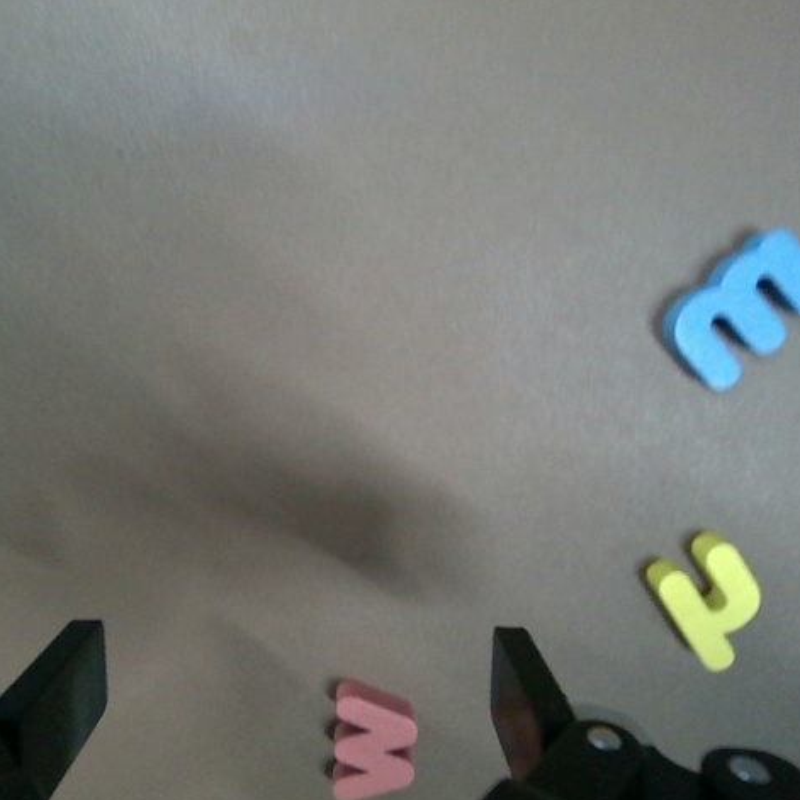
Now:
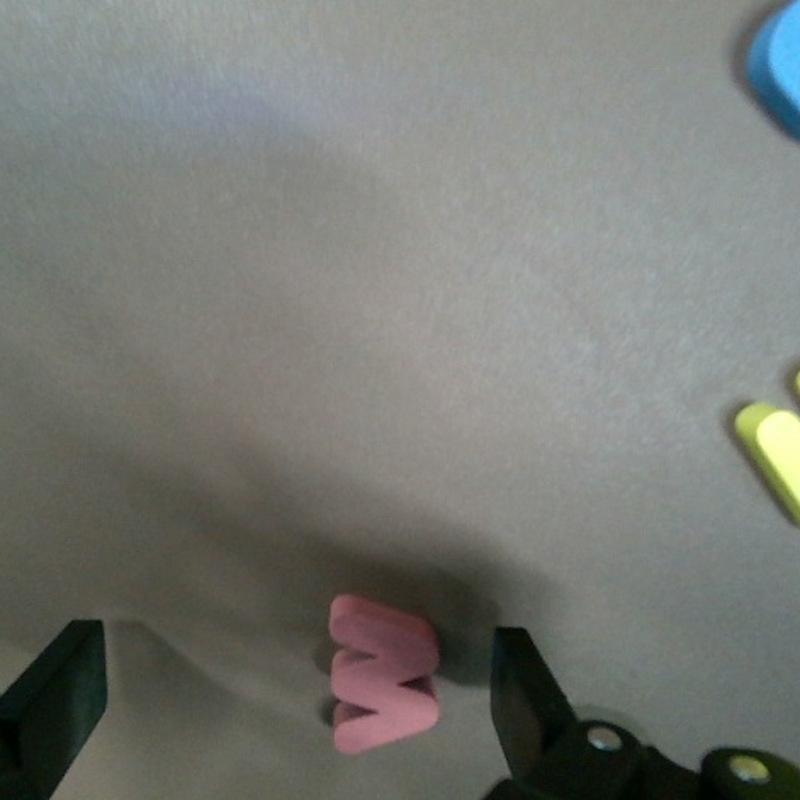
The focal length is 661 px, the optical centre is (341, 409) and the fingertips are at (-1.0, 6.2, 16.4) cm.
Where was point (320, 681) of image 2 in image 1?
[325, 745]
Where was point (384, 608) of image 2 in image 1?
[377, 695]
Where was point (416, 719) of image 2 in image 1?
[398, 779]
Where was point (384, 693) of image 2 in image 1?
[374, 758]
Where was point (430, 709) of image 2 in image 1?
[409, 772]
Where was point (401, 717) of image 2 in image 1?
[386, 777]
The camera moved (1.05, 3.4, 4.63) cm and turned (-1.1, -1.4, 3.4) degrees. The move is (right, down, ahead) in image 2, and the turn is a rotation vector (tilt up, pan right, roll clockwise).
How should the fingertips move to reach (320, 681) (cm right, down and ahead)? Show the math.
In image 1: (325, 745)
Lens distortion: small
Without the rotation = (325, 745) rotated by (1.1, 1.4, -3.4) degrees = (361, 729)
Disparity in y = 729 - 681 = 48 px
Pixels from centre = 729 - 409 = 320 px
Depth = (focal length × move down - pixels from centre × move ahead) / disparity = (661 × 3.4 - 320 × 4.63) / 48 = (2247.4 - 1481.6) / 48 = 765.8 / 48 = 16.0 cm
Right of the camera = (x - centre x) × depth / focal length = (320 - 341) × 16.0 / 661 = -0.5 cm
Down from the camera = (y - centre y) × depth / focal length = (681 - 409) × 16.0 / 661 = 6.6 cm
From the fingertips = (right, down, depth) - fingertips = (-0.5, 6.6, 16.0) - (-1.0, 6.2, 16.4) = (0.5, 0.4, -0.4) cm
Between the fingers? yes
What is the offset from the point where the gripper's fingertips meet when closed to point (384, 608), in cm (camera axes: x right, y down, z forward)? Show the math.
In image 1: (377, 695)
Lens distortion: small
Without the rotation = (377, 695) rotated by (1.1, 1.4, -3.4) degrees = (409, 678)
Disparity in y = 678 - 608 = 70 px
Pixels from centre = 678 - 409 = 269 px
Depth = (focal length × move down - pixels from centre × move ahead) / disparity = (661 × 3.4 - 269 × 4.63) / 70 = (2247.4 - 1245.47) / 70 = 1001.93 / 70 = 14.3 cm
Right of the camera = (x - centre x) × depth / focal length = (384 - 341) × 14.3 / 661 = 0.9 cm
Down from the camera = (y - centre y) × depth / focal length = (608 - 409) × 14.3 / 661 = 4.3 cm
From the fingertips = (right, down, depth) - fingertips = (0.9, 4.3, 14.3) - (-1.0, 6.2, 16.4) = (1.9, -1.9, -2.1) cm
Between the fingers? no
